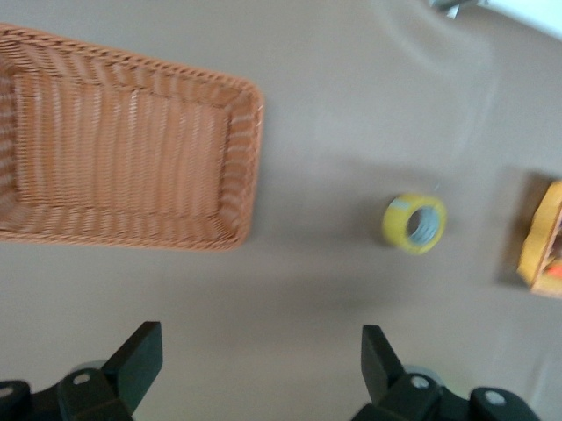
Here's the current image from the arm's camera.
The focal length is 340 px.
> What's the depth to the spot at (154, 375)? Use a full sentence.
From the viewpoint of this photo, the spot at (154, 375) is 5.6 in away.
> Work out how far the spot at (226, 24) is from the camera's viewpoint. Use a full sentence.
Along the camera's viewing axis, the spot at (226, 24) is 19.4 in out.
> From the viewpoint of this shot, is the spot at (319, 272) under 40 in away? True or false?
true
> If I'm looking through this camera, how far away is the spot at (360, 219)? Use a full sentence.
The camera is separated from the spot at (360, 219) by 25.5 in.
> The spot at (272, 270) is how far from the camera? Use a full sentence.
The range from the camera to the spot at (272, 270) is 24.0 in.
